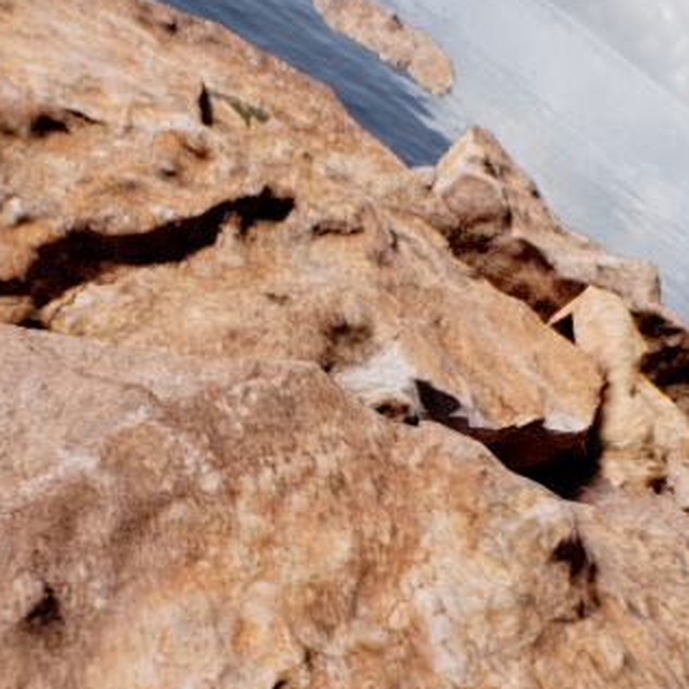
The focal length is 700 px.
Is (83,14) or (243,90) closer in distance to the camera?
(83,14)

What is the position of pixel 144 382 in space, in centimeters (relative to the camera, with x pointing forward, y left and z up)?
(2170, 619, -129)

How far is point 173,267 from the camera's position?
106ft

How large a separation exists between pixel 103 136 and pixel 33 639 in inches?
1062

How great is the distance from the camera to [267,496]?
20901 mm

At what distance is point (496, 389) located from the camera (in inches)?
1516

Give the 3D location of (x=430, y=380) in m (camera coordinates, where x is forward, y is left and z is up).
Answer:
(31.26, -3.83, -1.78)

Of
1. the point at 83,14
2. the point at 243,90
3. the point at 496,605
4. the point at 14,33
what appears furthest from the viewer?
the point at 243,90

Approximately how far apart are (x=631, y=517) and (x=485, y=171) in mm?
34254

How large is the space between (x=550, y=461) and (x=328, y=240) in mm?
25766

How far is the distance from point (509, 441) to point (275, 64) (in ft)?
134

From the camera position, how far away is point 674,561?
3481 cm

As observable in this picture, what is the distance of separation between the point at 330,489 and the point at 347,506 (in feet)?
2.75

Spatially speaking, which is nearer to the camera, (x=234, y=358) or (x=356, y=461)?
(x=356, y=461)

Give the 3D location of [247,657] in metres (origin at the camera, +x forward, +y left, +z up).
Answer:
(16.94, 2.51, -8.15)

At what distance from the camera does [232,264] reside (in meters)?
34.3

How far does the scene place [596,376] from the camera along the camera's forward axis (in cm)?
4744

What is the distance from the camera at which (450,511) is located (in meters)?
25.8

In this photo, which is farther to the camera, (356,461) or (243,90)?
(243,90)

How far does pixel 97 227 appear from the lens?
29.6 meters

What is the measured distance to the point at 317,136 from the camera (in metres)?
60.6

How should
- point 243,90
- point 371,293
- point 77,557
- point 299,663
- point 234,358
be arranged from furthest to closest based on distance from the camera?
1. point 243,90
2. point 371,293
3. point 234,358
4. point 299,663
5. point 77,557

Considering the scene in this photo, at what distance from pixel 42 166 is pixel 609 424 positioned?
126ft
